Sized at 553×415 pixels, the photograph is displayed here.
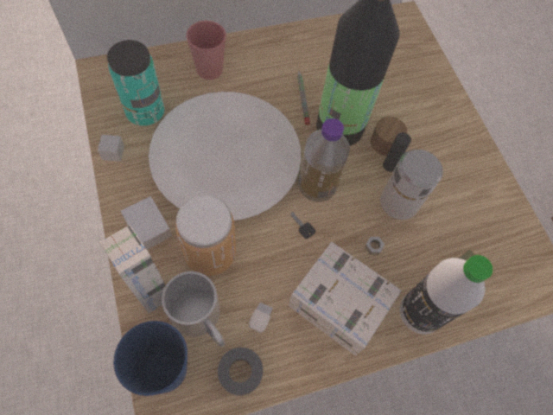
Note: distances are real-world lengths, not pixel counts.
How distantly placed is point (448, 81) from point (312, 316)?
1.804 feet

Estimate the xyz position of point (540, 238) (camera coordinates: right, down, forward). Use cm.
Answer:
(44.2, 5.1, 81.3)

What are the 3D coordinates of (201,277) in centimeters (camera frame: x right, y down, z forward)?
(-10.2, 9.5, 67.5)

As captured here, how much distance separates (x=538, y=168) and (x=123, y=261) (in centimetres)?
190.2

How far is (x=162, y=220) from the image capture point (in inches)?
29.86

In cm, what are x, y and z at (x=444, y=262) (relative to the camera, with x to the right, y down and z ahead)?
(21.4, 7.0, 61.9)

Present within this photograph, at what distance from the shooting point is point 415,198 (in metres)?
0.738

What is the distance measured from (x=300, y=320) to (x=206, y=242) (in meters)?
0.198

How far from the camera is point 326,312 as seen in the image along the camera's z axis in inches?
26.64

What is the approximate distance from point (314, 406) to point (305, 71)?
1.078m

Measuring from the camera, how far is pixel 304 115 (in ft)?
2.903

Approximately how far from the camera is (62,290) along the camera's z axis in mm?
1665

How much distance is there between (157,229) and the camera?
75.1 centimetres

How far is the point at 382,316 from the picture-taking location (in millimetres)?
678

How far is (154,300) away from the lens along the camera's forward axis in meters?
0.694

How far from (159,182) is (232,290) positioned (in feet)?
0.703

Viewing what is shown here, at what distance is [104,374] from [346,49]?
131.8 cm

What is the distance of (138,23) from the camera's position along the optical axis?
958mm
